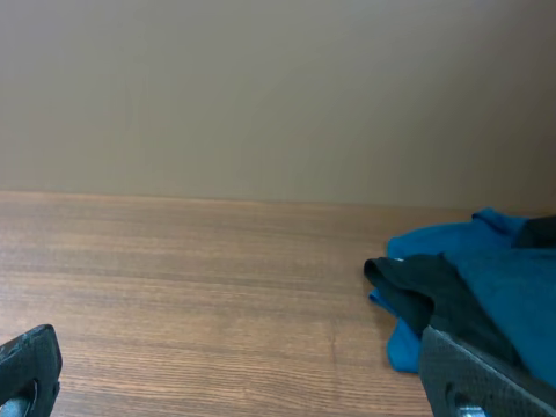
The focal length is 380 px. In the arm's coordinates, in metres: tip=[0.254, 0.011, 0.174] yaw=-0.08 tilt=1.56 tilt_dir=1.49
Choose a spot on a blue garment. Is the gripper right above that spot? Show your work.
Blue garment: pixel (546, 291)
Spot straight below the gripper: below the picture
Error right in the picture ≈ 0.298 m
Error up in the picture ≈ 0.229 m
Picture right, in the arm's axes = (cos(yaw), sin(yaw)) = (cos(-0.08), sin(-0.08)) = (0.997, -0.080)
Picture up, in the arm's axes = (-sin(yaw), cos(yaw)) = (0.080, 0.997)
Move = error right * picture right + error up * picture up = 0.298 * (0.997, -0.080) + 0.229 * (0.080, 0.997) = (0.315, 0.204) m
Target = tip + move = (0.254, 0.011) + (0.315, 0.204) = (0.569, 0.215) m
Length of the move = sqrt(0.315^2 + 0.204^2) = 0.375 m
Lined up (within 0.02 m)? 0.375 >= 0.02, so no
